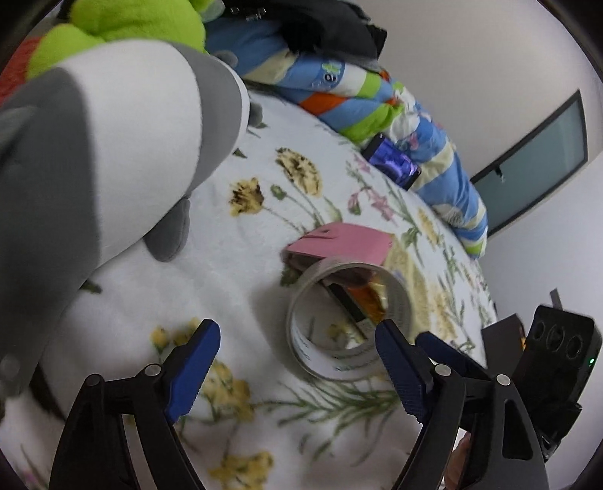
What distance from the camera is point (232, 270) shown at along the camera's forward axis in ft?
0.529

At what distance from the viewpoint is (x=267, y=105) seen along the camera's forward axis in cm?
35.3

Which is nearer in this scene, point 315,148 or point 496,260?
point 315,148

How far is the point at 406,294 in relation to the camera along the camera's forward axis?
0.133 metres

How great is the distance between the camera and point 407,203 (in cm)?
48.4

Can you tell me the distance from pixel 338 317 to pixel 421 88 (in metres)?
1.196

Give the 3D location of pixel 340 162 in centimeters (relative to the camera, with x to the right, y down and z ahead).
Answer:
(6.5, -14.0, 37.5)

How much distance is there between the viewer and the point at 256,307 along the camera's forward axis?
156mm

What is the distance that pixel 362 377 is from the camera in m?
0.136

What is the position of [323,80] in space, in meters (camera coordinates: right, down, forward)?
(0.042, -0.305, 0.356)

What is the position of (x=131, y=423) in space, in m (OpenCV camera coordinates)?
(-0.086, 0.088, 0.067)

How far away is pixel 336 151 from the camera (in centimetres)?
39.3

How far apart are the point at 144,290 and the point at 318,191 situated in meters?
0.231

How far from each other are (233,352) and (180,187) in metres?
0.100

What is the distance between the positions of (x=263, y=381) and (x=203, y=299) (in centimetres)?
6.5

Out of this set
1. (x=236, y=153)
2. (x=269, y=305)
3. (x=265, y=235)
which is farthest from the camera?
(x=236, y=153)

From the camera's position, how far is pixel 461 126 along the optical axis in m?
0.972

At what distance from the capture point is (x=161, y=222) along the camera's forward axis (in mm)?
130

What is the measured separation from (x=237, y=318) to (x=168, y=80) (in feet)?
0.461

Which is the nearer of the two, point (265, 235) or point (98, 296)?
point (98, 296)

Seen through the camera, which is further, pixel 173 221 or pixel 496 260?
pixel 496 260

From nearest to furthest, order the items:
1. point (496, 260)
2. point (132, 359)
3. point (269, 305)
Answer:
point (132, 359) < point (269, 305) < point (496, 260)

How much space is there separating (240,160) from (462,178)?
23.13 inches
